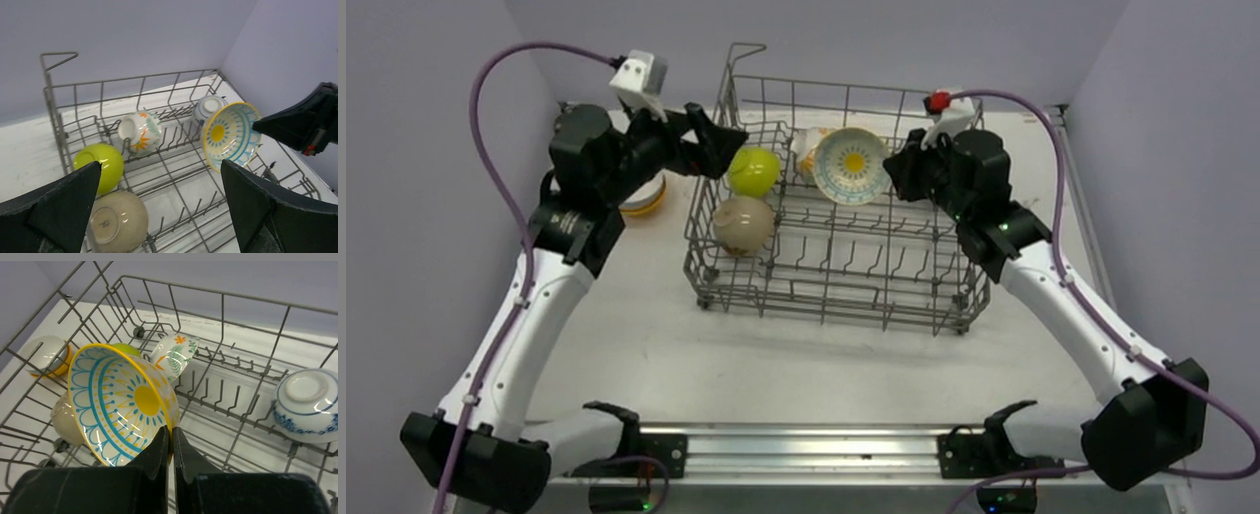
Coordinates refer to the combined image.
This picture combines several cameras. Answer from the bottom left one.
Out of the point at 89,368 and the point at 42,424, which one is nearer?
the point at 89,368

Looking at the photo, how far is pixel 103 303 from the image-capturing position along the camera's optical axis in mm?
644

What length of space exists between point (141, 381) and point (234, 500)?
169 millimetres

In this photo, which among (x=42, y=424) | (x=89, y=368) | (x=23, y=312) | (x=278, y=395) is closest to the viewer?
(x=89, y=368)

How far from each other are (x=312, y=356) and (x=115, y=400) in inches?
15.54

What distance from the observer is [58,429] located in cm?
36.9

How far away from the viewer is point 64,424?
0.36 metres

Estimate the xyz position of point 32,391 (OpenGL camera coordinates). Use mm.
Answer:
(-375, 0, -545)

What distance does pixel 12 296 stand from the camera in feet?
2.06

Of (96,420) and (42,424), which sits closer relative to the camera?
(96,420)

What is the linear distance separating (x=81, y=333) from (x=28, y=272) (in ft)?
0.91

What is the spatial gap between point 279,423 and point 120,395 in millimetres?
228

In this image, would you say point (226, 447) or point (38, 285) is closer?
point (226, 447)

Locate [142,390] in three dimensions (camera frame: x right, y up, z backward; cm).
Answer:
(-2.9, 0.1, -20.1)

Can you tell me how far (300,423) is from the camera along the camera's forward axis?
27.0 centimetres

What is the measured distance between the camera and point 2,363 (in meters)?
0.63

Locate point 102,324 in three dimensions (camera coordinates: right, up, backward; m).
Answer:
(-0.207, 0.193, -0.606)

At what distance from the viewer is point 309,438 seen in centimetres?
27.7

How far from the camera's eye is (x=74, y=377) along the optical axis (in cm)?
18.9

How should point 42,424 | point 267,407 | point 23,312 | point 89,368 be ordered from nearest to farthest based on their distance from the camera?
point 89,368 < point 267,407 < point 42,424 < point 23,312

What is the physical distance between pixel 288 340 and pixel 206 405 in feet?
0.75

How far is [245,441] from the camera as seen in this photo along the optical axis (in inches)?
14.24

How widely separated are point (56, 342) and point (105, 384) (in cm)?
41.2
